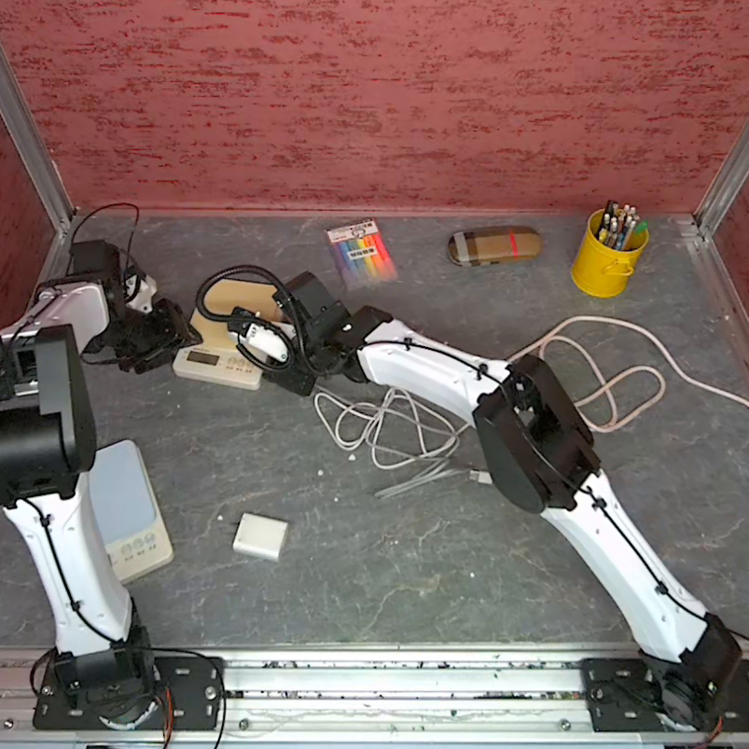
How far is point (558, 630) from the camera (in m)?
0.805
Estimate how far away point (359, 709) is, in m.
0.748
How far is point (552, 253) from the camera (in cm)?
117.6
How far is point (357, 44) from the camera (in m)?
0.996
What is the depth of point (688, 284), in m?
1.146
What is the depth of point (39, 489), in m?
0.576
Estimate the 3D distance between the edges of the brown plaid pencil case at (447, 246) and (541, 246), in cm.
16.5
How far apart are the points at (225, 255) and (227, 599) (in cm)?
57.0
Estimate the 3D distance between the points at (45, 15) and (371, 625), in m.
0.934
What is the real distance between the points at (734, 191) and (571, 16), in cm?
48.7
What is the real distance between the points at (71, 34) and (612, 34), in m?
0.792
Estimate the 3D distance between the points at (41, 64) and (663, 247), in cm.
107.4
